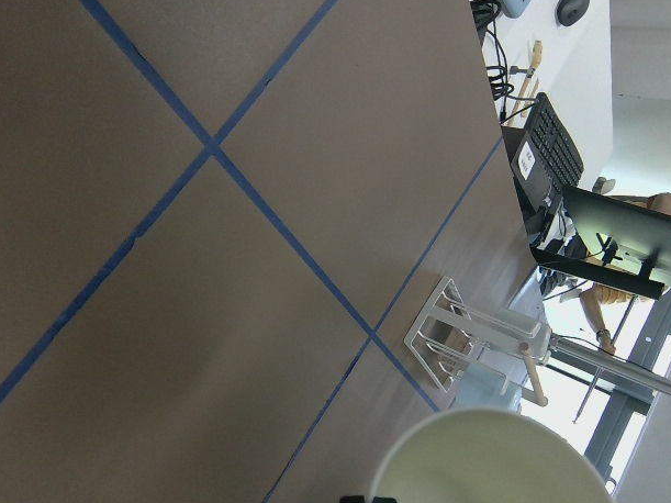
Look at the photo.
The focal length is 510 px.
Of point (454, 335) and point (25, 303), the one in front from the camera's view is point (25, 303).
The camera is separated from point (395, 355) by 0.806 m.
The direct distance between point (454, 335) and point (176, 146) works out to 0.675 m.
Point (478, 193) has a depth from the camera of 0.845 m.
